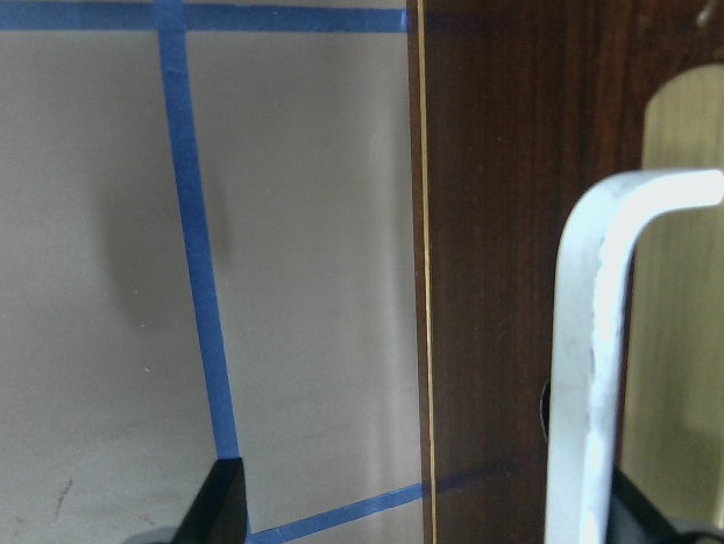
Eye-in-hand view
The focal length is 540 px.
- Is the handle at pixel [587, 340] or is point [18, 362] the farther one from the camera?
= point [18, 362]
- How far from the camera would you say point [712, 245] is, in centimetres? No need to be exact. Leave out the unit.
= 12
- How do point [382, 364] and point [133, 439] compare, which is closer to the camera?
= point [133, 439]
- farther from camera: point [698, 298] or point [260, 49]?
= point [260, 49]
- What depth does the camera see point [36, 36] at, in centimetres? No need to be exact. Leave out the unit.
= 20
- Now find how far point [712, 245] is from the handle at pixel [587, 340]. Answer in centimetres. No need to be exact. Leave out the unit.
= 3
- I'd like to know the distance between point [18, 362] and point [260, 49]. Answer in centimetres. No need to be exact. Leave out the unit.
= 16
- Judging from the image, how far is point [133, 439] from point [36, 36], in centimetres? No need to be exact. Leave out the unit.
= 17
